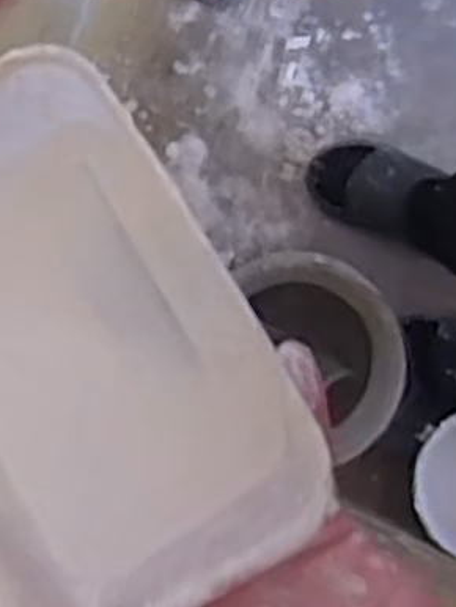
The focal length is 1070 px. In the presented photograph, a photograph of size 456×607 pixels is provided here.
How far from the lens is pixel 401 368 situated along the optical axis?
1.26 m

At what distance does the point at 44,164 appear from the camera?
14.57 inches

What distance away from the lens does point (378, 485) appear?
1389mm

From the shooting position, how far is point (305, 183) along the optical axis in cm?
140.4

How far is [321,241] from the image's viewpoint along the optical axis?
1.40m

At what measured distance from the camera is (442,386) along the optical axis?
1.34m

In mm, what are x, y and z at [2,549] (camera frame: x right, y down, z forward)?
(-72, 77, 354)

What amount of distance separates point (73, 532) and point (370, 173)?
41.45 inches

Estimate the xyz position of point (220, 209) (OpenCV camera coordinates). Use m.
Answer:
(-0.009, -0.123, 1.397)

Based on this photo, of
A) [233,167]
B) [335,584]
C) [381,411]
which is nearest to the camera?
[335,584]

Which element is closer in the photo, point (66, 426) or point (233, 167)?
point (66, 426)

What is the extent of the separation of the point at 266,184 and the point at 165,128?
155mm

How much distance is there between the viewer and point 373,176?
1.36 m

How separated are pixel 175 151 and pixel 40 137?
1.05 meters

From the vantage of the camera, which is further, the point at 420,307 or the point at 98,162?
the point at 420,307

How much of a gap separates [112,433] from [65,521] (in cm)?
3.2

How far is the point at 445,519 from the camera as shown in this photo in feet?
4.36

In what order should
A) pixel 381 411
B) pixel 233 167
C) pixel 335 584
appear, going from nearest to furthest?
pixel 335 584 < pixel 381 411 < pixel 233 167

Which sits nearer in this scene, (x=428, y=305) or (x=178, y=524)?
(x=178, y=524)

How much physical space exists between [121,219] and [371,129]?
1071 mm

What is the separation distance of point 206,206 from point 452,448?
1.391 feet

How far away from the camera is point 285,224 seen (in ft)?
4.59

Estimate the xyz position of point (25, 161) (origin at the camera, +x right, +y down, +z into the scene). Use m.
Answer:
(-0.071, -0.049, 0.368)
